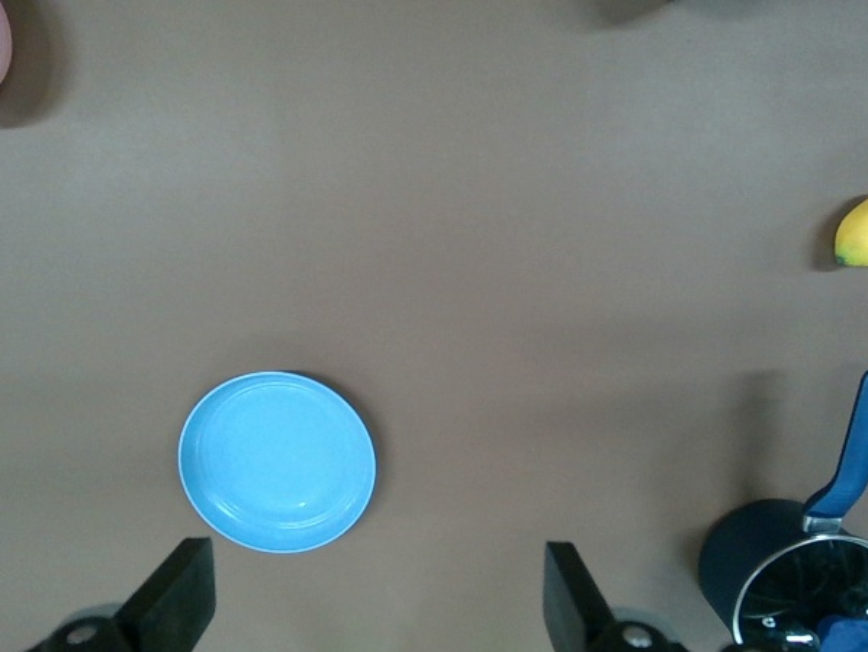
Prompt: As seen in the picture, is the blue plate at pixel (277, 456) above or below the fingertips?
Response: Above

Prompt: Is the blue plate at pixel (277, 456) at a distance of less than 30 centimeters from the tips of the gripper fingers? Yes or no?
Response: No

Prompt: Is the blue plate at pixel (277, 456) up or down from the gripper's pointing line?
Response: Down

